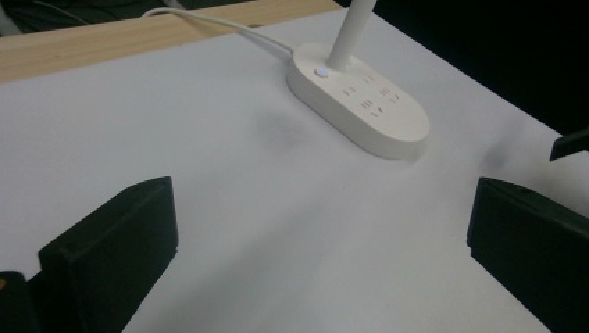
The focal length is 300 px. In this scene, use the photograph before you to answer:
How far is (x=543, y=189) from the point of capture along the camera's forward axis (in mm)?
373

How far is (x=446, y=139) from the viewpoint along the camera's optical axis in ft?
1.243

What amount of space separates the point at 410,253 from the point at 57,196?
0.271 metres

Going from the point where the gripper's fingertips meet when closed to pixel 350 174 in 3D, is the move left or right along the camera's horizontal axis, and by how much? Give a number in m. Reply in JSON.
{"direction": "right", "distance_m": 0.045}

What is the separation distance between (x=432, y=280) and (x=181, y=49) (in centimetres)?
34.5

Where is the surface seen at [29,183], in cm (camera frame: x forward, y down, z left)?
(20.4, 1.2, 18.1)

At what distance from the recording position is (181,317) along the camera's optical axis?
0.181 metres

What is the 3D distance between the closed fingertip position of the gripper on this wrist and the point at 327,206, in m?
0.153

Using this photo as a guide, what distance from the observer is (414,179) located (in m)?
0.315

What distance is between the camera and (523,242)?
0.238 ft

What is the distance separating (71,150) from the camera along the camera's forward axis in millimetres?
227

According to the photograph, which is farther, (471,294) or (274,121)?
(274,121)

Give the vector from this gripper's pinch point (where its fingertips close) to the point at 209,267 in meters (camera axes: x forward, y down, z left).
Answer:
(0.090, 0.061, 0.068)

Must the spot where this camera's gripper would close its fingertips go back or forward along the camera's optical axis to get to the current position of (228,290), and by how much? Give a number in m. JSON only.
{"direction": "forward", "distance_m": 0.085}

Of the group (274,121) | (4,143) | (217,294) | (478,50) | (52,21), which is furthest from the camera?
(52,21)

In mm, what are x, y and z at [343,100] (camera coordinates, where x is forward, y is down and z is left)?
(314, -69, -51)

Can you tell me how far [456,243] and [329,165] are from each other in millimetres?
137

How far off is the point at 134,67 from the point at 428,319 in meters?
0.347

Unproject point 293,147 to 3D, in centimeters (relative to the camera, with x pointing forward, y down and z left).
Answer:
(29.4, -1.9, 0.1)

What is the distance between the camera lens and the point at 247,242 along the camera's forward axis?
0.730 ft

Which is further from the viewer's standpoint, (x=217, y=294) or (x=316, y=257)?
(x=316, y=257)

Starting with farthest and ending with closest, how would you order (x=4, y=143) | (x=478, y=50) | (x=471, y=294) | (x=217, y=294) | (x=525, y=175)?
1. (x=478, y=50)
2. (x=525, y=175)
3. (x=471, y=294)
4. (x=4, y=143)
5. (x=217, y=294)

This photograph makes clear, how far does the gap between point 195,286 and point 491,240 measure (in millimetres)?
173

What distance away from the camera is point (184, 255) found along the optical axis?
20.4cm

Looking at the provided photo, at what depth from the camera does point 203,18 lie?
1.326 ft

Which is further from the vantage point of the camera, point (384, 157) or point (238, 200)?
point (384, 157)

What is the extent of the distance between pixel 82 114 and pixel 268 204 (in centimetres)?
17.3
